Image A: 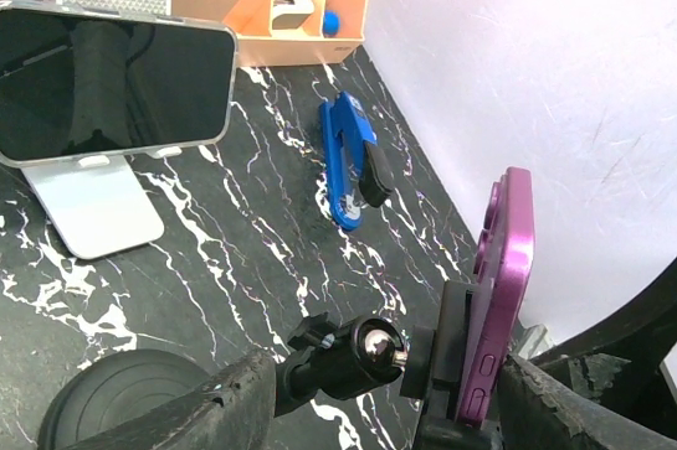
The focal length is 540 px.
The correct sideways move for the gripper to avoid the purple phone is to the left.
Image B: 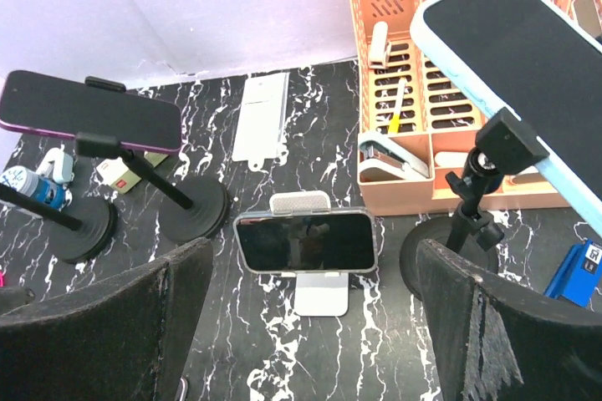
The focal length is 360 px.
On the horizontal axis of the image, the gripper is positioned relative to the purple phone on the right.
